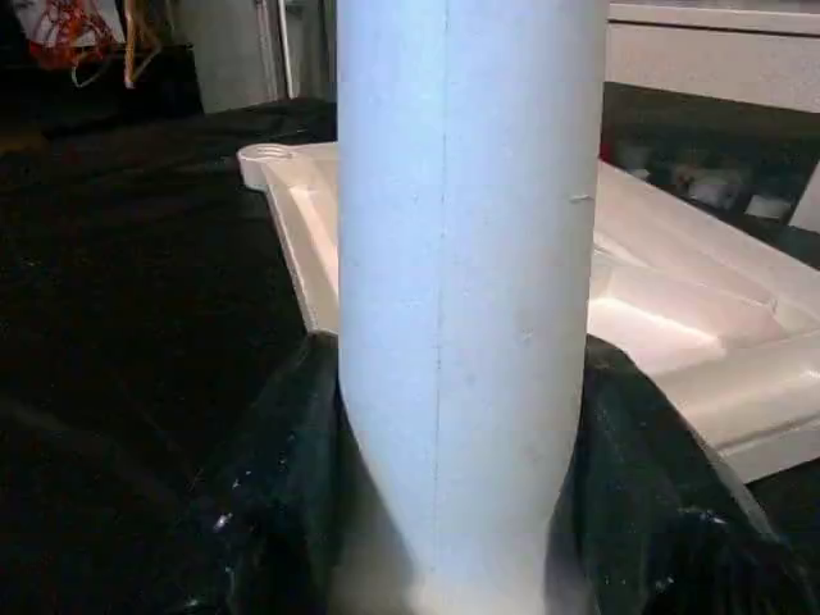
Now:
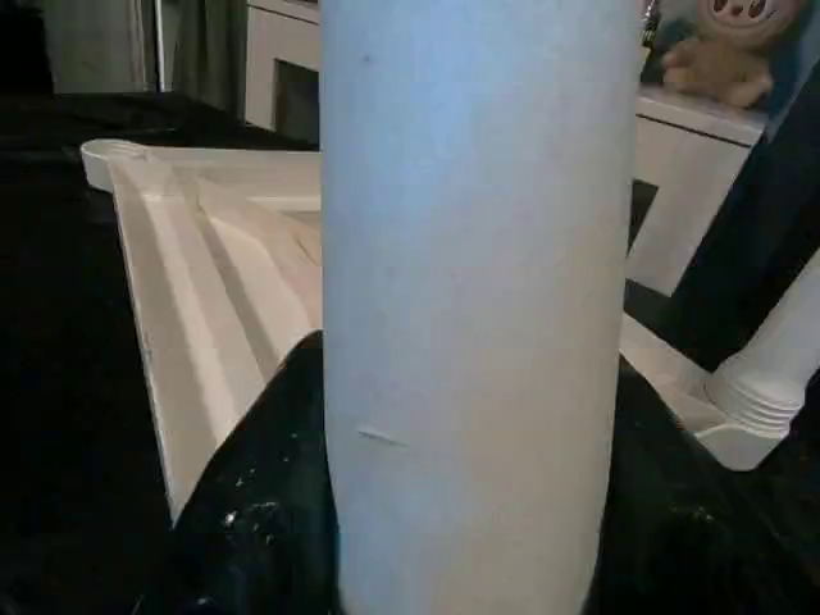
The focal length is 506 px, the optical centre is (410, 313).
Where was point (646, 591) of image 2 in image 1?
on the gripper
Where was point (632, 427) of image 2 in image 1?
on the gripper
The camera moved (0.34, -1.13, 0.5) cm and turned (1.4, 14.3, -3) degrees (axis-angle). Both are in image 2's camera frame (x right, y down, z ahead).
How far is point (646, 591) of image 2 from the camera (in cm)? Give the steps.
Same point in image 1: it moves with the camera, so can't triangulate
Depth ~ 6.7 cm
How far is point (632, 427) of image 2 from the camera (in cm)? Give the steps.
Same point in image 1: it moves with the camera, so can't triangulate
Depth ~ 7.3 cm
